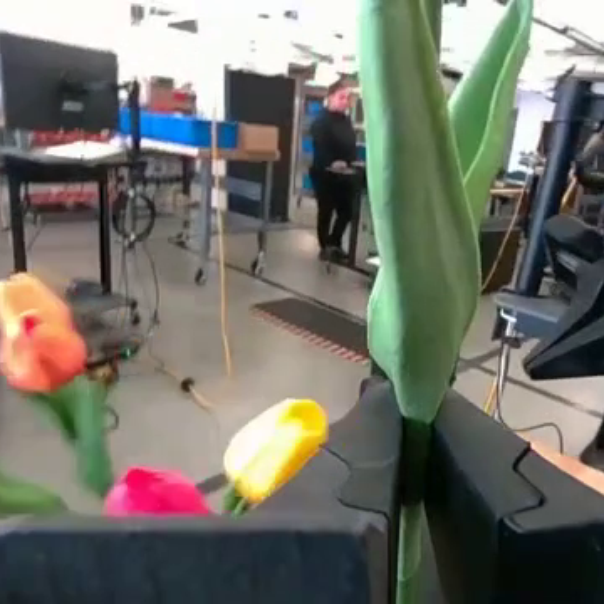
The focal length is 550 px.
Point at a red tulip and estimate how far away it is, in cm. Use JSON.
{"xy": [151, 492], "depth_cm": 20.0}
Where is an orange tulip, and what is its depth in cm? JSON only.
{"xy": [41, 343], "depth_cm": 25.3}
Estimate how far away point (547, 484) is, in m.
0.064
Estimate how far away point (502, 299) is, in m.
1.032
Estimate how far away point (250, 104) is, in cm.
458.4
